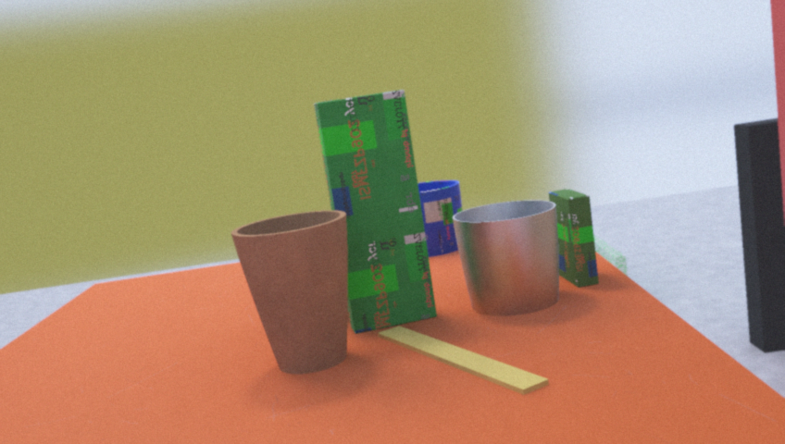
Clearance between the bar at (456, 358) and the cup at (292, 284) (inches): 1.2 in
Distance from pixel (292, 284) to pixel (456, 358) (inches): 4.4 in
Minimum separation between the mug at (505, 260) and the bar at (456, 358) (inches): 2.2 in
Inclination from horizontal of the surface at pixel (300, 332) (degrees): 80°
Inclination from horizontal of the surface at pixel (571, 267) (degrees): 89°
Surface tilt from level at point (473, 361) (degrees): 0°
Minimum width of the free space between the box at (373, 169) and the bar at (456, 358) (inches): 0.4 in
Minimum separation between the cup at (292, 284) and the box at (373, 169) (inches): 0.6 in
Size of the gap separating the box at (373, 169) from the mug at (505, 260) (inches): 0.9 in
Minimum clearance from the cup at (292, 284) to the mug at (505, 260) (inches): 3.5 in
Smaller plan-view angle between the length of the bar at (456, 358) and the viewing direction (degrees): 30°
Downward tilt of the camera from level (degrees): 10°
